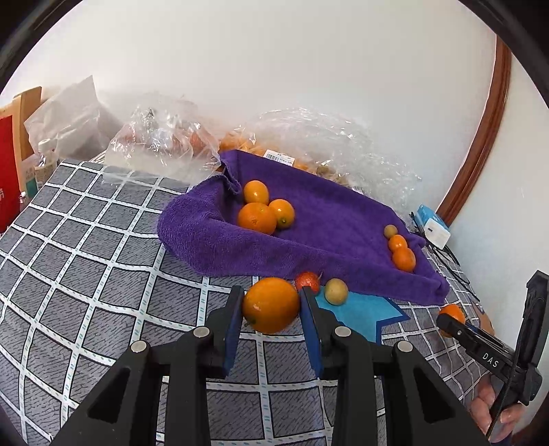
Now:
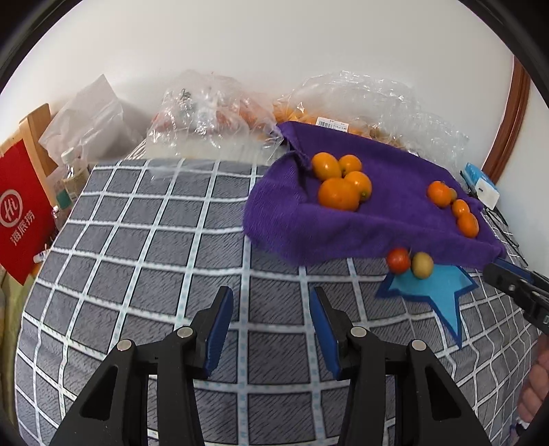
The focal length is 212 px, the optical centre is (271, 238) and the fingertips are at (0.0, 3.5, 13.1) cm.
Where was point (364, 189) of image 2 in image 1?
[284, 216]
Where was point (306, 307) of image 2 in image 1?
[201, 312]
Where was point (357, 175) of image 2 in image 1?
[281, 203]
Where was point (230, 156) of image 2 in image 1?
[172, 174]
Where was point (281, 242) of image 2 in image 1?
[185, 248]
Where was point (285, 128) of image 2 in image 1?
[228, 155]
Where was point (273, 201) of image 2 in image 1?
[185, 213]
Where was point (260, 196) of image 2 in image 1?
[175, 207]
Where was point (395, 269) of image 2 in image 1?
[303, 291]
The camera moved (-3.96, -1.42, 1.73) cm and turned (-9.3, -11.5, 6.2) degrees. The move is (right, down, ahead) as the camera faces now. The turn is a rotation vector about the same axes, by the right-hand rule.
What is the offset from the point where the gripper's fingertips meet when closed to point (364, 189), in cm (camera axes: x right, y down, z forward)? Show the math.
Match in image 1: (284, 216)
Lens distortion: too large to triangulate
Estimated depth ≈ 19.9 cm
Right of the camera ≈ 9.6 cm
Down from the camera ≈ -5.0 cm
From the fingertips = (right, down, depth) - fingertips = (9.6, -5.0, 19.9) - (0.0, 3.5, 13.1) = (9.6, -8.5, 6.8) cm
Between the fingers? no
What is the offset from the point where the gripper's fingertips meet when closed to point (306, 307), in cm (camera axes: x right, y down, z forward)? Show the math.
Match in image 1: (201, 312)
Lens distortion: too large to triangulate
Estimated depth ≈ 13.7 cm
Right of the camera ≈ 2.4 cm
Down from the camera ≈ 4.8 cm
From the fingertips = (right, down, depth) - fingertips = (2.4, 4.8, 13.7) - (0.0, 3.5, 13.1) = (2.4, 1.3, 0.6) cm
Between the fingers? maybe
